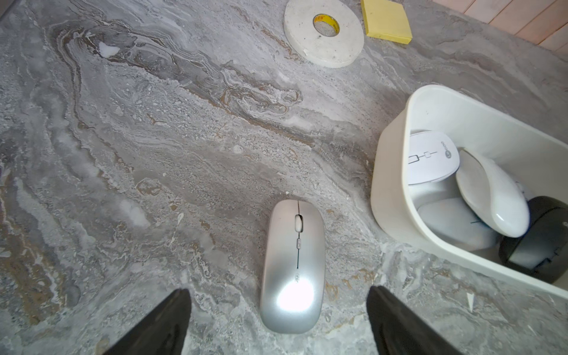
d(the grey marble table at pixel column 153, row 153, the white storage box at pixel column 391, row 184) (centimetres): 23.3
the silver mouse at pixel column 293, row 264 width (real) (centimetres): 5.4
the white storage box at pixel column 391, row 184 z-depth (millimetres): 188
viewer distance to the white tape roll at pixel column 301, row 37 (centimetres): 27.0
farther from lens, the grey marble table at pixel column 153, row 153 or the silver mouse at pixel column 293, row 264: grey marble table
